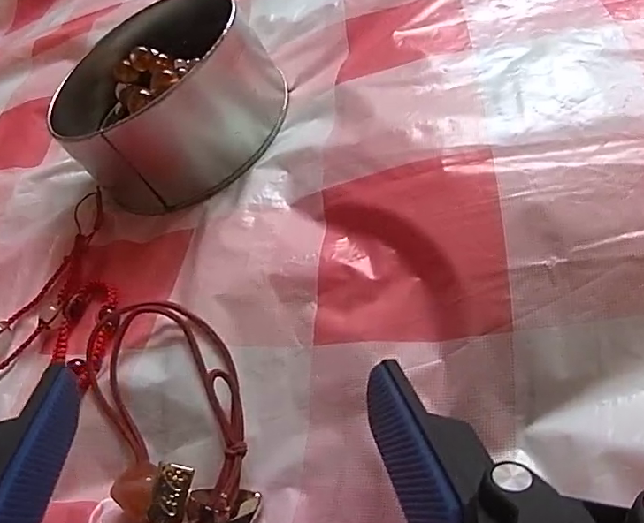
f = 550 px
Operator: Quick one: depth of the spot at (307,400) (inches)?
Robot: About 5.5 inches.
Operator: distance from the spot at (247,506) to the spot at (299,496) (inches)?
Robot: About 0.6 inches.
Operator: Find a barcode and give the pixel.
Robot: Not in this picture.
